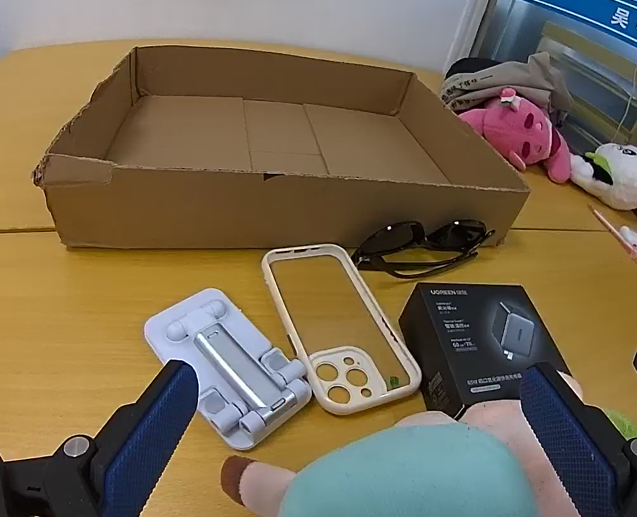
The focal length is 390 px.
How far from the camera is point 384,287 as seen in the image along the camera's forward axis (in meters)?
0.324

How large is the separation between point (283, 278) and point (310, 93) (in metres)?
0.399

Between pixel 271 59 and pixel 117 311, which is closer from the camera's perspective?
pixel 117 311

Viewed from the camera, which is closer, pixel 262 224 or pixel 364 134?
pixel 262 224

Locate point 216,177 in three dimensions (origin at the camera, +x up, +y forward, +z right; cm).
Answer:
(5.8, 26.8, -7.4)

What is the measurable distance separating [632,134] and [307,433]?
866mm

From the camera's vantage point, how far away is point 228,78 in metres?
0.534

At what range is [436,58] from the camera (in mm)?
1041

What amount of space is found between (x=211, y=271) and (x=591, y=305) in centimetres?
40.0

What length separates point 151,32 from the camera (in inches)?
32.72

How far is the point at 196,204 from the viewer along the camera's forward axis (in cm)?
28.6

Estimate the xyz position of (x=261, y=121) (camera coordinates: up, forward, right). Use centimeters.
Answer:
(19.1, 51.5, -8.2)

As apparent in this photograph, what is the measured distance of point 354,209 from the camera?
31.9cm

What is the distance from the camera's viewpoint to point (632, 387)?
0.275 meters

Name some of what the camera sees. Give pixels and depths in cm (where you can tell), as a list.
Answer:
- white phone stand (229, 364): 20.5 cm
- phone case (340, 326): 26.7 cm
- cardboard box (277, 168)

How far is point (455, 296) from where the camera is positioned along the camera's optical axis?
0.250m

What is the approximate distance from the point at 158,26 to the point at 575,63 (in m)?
1.081
